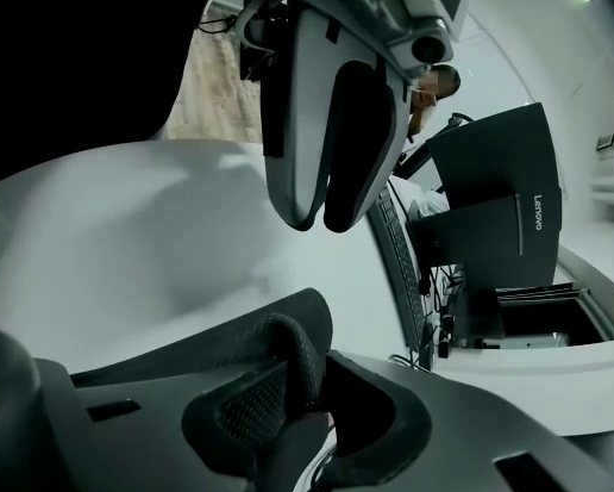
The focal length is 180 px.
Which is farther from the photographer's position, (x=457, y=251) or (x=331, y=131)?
(x=457, y=251)

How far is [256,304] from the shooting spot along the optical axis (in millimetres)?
146

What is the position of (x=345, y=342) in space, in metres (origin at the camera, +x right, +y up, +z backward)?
(0.050, -0.121, -0.206)

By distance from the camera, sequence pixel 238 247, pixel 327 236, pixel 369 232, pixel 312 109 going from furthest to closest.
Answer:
pixel 369 232 → pixel 327 236 → pixel 238 247 → pixel 312 109

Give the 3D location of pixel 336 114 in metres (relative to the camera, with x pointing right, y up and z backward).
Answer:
(0.014, 0.062, -0.076)

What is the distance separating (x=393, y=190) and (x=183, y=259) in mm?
475

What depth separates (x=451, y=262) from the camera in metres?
0.463

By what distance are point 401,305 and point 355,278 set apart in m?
0.161

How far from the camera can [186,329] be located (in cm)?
10.5

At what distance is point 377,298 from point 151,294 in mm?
293

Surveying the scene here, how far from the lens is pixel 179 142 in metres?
0.135

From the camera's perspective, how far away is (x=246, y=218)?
16.4 centimetres

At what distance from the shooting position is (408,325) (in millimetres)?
326

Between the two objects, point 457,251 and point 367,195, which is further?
point 457,251

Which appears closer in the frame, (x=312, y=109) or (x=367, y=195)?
(x=312, y=109)

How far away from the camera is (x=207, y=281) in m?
0.126

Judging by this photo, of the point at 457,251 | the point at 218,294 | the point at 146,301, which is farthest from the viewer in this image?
the point at 457,251

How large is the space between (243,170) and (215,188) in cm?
3.8

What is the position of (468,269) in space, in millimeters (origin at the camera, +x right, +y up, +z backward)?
(570, -71, -508)

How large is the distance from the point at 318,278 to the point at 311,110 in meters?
0.166

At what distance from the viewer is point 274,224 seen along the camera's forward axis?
183 millimetres

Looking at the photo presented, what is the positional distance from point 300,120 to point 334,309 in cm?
19.4

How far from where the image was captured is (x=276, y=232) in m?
0.182
